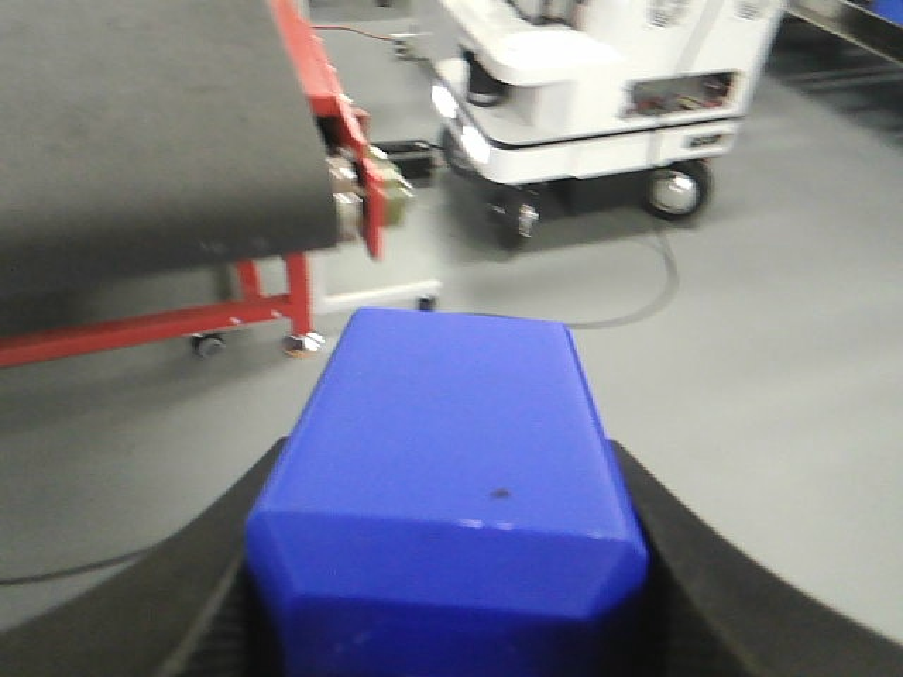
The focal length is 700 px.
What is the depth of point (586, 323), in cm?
168.5
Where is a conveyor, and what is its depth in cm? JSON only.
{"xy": [141, 127], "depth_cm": 64.7}
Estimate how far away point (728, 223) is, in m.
2.06
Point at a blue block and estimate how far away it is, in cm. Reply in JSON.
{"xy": [449, 466], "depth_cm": 9.3}
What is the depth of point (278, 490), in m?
0.09
